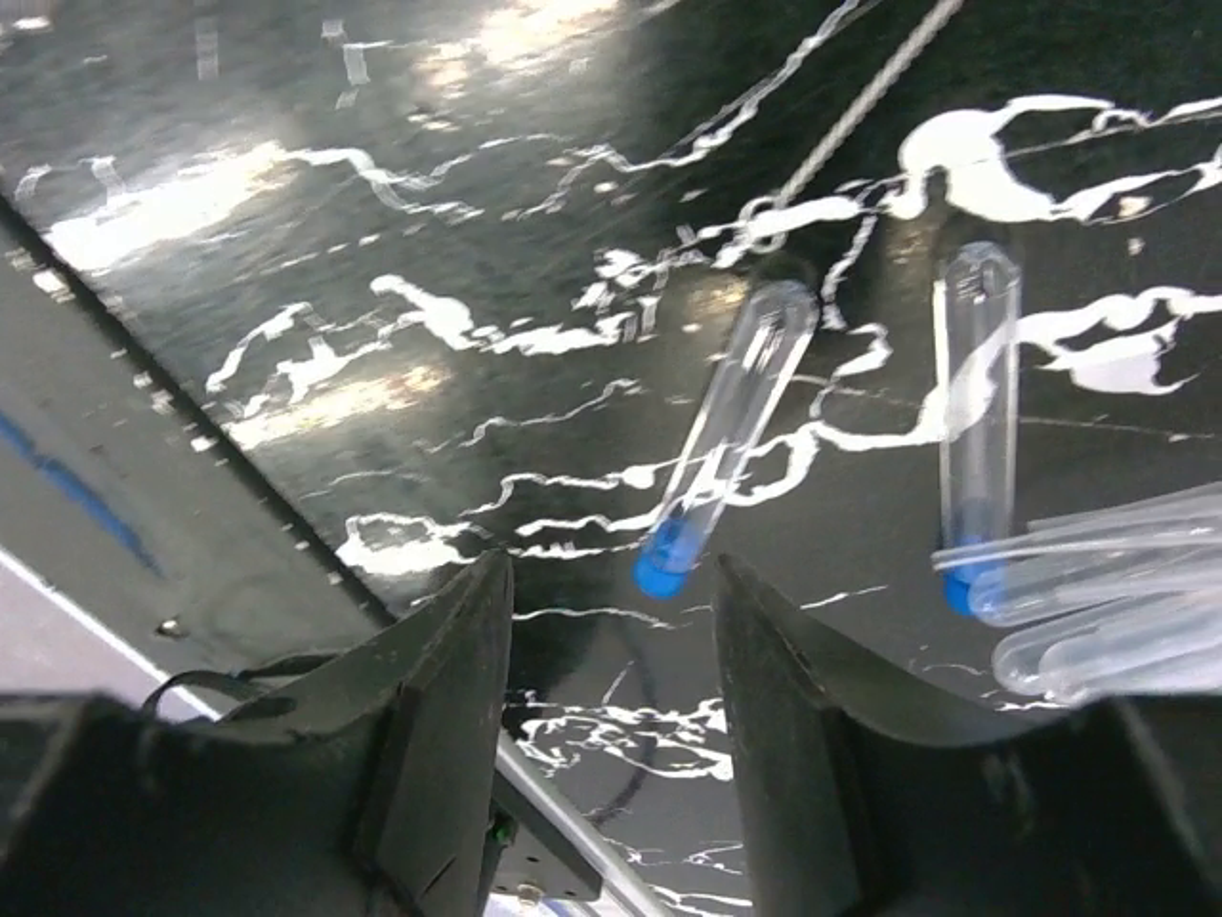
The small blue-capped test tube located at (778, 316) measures 1.3 cm across.
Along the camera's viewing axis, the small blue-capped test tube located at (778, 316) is 13.7 cm out.
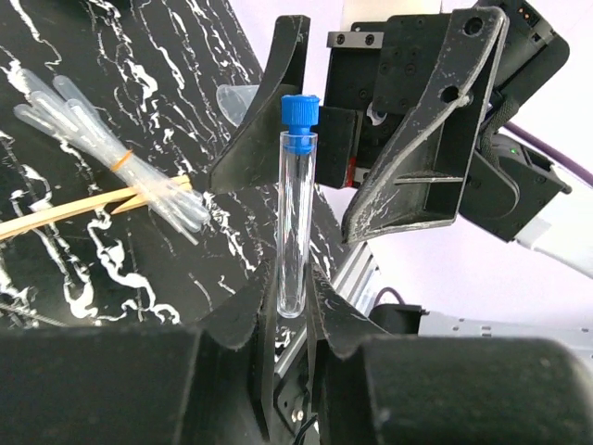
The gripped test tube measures 1.2 cm across.
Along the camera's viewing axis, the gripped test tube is 11.7 cm out.
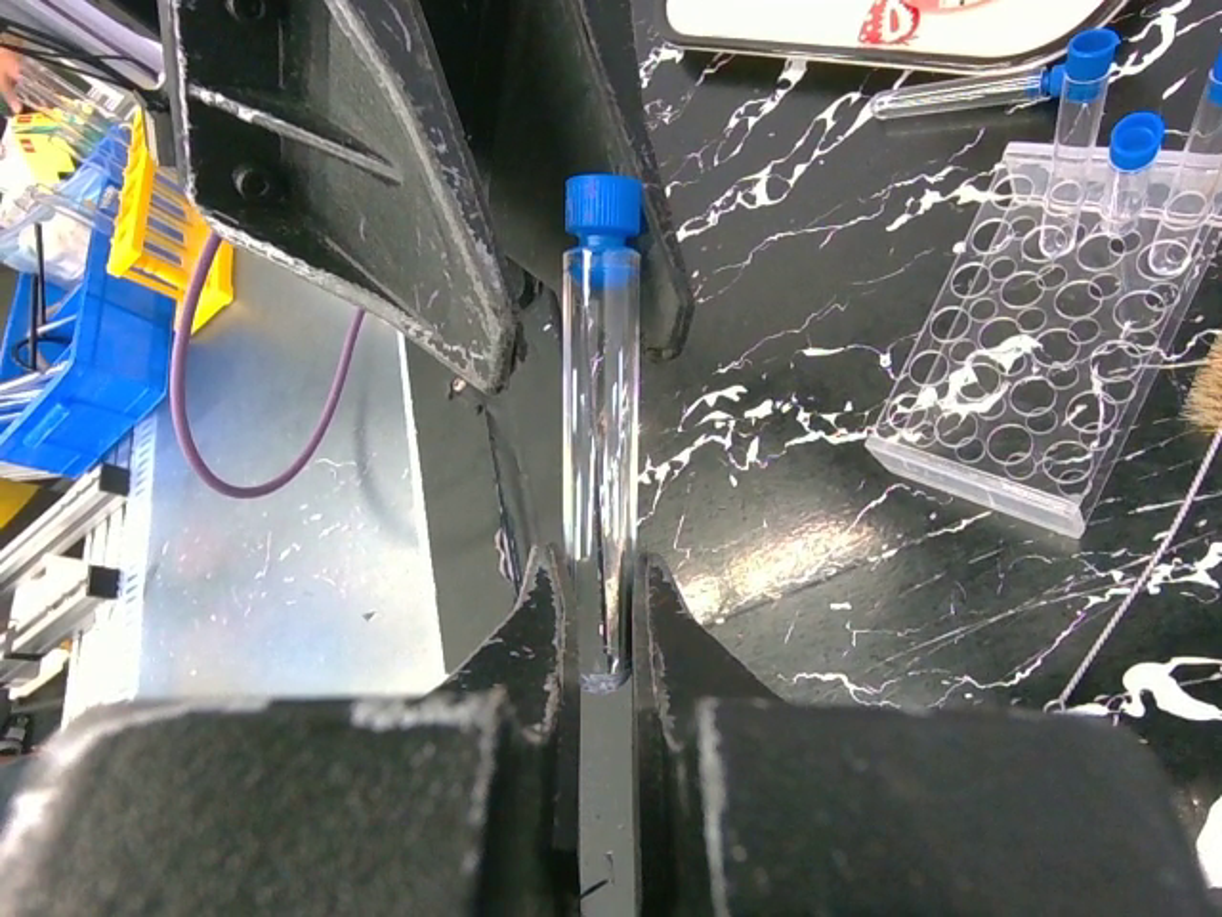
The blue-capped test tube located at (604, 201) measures 1.2 cm across.
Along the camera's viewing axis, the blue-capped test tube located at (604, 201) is 11.8 cm out.
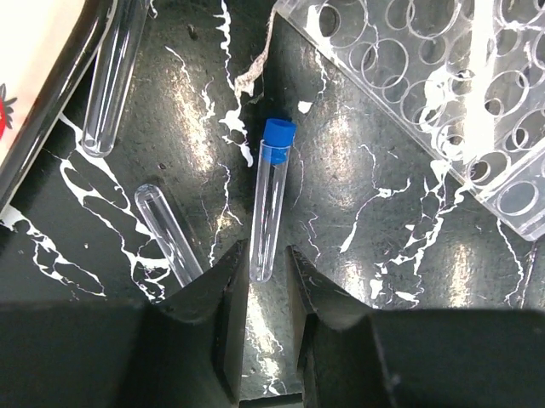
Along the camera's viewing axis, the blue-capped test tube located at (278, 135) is 13.5 cm out.
